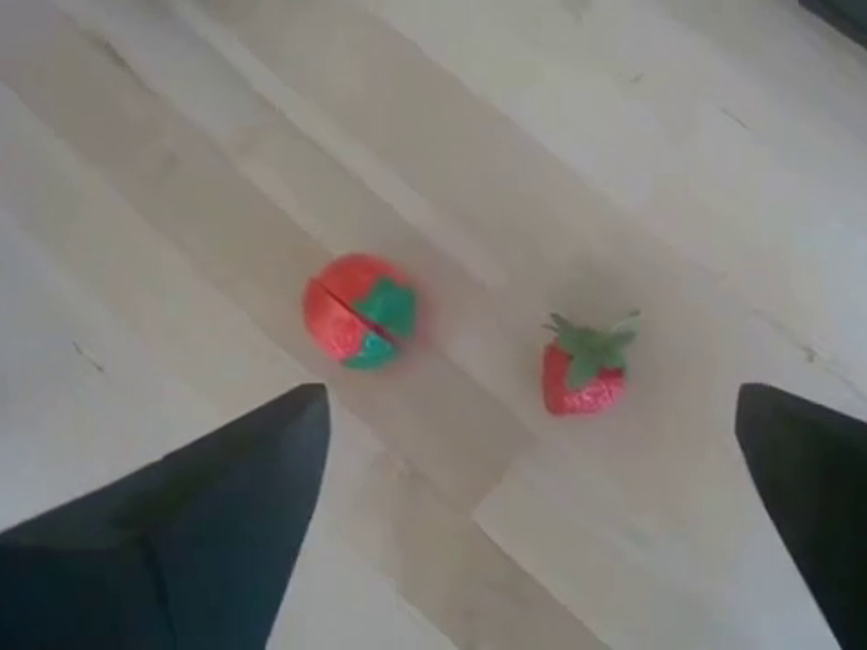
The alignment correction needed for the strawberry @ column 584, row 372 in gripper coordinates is 3 centimetres to the right and 3 centimetres down.
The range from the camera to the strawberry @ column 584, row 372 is 21 centimetres.
